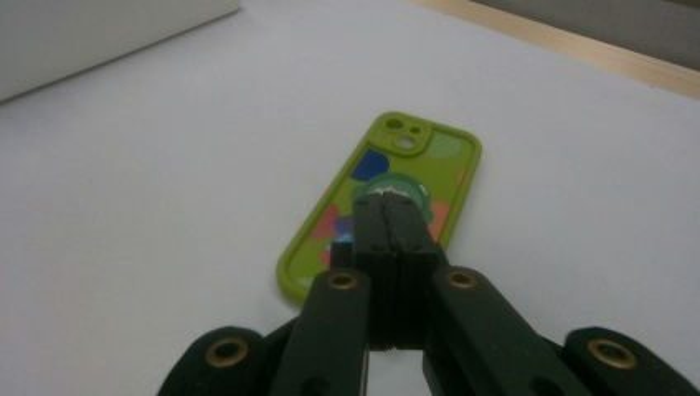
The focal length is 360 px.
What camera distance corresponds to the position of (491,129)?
263 mm

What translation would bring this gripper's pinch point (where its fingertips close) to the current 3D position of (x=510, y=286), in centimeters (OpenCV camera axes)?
(7.5, 3.9, 7.3)

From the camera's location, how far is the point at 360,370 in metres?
0.050

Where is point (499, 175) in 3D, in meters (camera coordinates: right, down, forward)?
(0.098, -0.014, 0.234)

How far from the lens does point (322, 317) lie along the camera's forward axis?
0.062 meters

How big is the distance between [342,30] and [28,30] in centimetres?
25.6

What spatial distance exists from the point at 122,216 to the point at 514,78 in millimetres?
313

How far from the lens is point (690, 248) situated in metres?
0.197

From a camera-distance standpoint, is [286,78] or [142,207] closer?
[142,207]

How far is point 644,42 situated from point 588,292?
6.842ft

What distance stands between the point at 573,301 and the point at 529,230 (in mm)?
44

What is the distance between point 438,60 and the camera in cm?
32.4

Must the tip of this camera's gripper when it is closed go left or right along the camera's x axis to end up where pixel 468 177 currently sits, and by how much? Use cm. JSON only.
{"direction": "right", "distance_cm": 6.3}

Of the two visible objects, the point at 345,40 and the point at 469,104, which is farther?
the point at 345,40

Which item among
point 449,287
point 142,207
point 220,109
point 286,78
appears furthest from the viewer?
point 286,78

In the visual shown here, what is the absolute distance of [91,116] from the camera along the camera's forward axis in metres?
0.278

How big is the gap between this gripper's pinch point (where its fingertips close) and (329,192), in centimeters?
10.2

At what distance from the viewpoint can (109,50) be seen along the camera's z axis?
0.315m

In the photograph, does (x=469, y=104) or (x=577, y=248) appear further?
(x=469, y=104)

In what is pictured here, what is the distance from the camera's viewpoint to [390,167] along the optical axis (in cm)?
22.5

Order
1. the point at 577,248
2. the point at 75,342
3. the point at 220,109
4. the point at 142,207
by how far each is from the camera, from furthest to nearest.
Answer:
1. the point at 220,109
2. the point at 142,207
3. the point at 577,248
4. the point at 75,342

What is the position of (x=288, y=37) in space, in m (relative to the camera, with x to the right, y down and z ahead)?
(-0.061, -0.159, 0.354)

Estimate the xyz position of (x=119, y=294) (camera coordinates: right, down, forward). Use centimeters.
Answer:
(-12.0, 5.0, 18.5)

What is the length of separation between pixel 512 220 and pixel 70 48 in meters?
0.364

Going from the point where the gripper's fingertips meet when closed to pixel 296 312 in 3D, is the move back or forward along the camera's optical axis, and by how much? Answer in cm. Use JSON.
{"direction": "forward", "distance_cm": 6.6}

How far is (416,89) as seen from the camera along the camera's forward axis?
0.295 m

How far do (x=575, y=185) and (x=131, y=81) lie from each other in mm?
354
